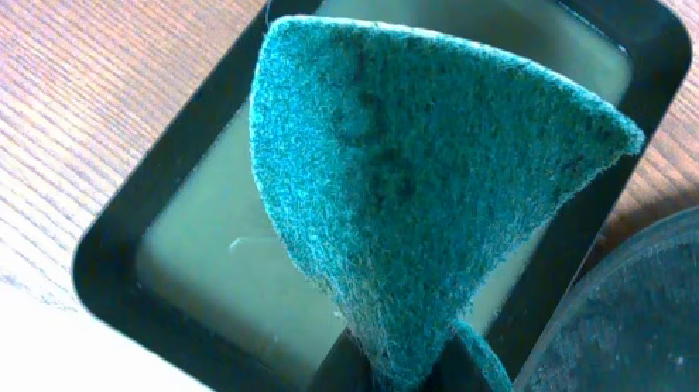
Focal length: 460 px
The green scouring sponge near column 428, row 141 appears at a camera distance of 2.7 inches.
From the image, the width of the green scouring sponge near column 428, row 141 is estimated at 2.1 inches.
